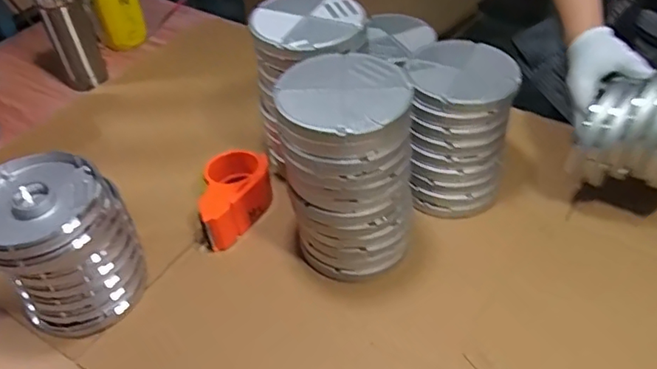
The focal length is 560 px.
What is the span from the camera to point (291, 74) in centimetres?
57.6

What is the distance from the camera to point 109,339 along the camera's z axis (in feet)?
2.054

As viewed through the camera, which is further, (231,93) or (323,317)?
(231,93)

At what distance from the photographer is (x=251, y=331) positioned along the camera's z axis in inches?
25.38

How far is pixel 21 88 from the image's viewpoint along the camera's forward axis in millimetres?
964

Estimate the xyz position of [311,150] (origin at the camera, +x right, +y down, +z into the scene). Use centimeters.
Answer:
(-1.7, -3.3, 54.0)

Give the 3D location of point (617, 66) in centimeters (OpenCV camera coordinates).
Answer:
(35.5, -14.5, 68.2)

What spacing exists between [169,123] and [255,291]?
360mm

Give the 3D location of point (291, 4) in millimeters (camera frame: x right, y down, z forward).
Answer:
(-45, -222, 685)

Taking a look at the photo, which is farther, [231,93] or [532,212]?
[231,93]

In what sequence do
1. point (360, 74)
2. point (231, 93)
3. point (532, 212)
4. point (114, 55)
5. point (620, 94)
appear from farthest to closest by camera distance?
point (114, 55) > point (231, 93) > point (532, 212) > point (620, 94) > point (360, 74)

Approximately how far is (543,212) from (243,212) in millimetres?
387

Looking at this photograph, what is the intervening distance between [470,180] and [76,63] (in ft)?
2.305

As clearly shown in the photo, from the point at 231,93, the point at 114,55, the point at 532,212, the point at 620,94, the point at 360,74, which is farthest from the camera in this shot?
the point at 114,55

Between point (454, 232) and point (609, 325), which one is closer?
point (609, 325)

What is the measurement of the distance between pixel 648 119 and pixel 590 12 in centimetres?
19.6

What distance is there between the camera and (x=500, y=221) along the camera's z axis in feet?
2.320

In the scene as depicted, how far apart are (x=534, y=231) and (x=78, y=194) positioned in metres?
0.538

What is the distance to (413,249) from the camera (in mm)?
667

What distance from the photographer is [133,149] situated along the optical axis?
0.857 meters

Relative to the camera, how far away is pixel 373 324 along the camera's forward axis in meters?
0.626

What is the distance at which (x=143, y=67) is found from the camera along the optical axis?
1.082 metres

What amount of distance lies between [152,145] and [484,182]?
0.503 meters
